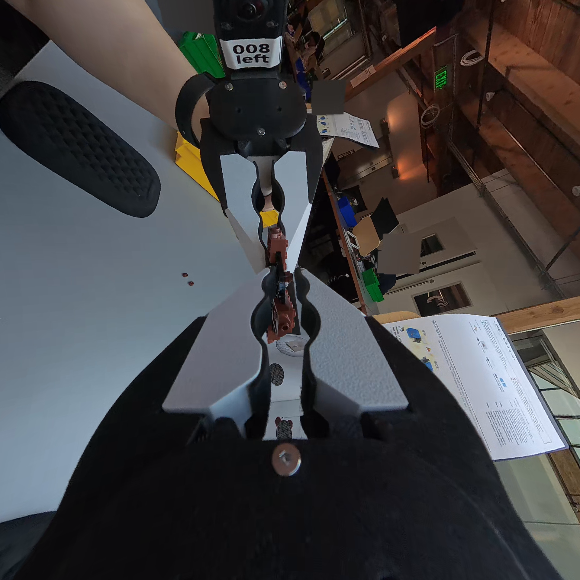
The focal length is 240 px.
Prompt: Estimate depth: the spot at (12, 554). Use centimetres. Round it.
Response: 18 centimetres from the camera.

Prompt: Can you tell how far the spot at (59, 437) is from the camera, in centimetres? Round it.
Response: 23 centimetres.

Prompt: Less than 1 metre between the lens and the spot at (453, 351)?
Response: Yes.

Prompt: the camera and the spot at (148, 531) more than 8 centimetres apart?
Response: No.

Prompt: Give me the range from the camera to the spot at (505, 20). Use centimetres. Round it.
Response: Close to 332 centimetres.

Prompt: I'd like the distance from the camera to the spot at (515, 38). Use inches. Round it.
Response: 128 inches from the camera.

